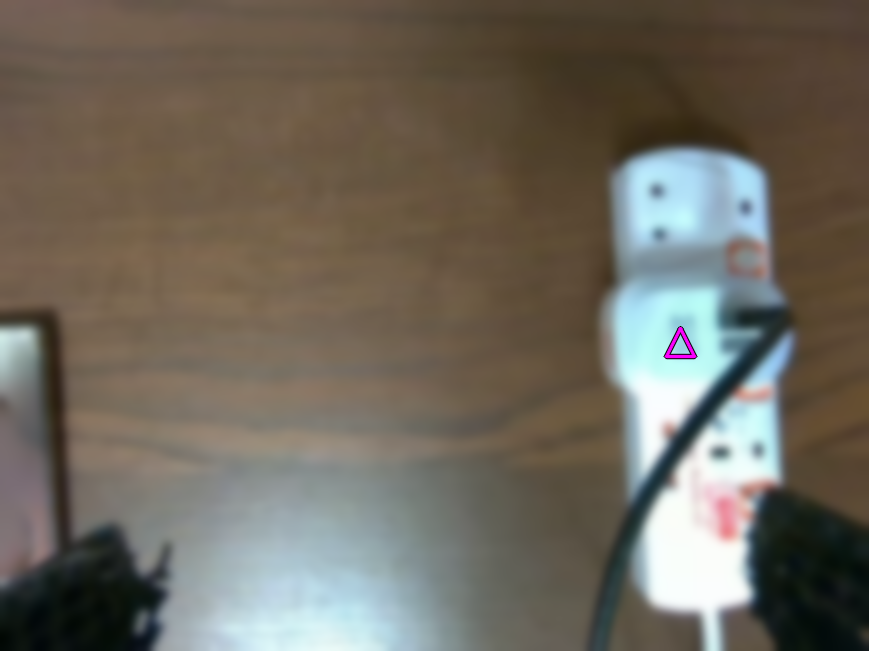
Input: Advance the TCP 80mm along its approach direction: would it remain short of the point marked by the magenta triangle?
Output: Yes
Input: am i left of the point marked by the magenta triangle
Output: Yes
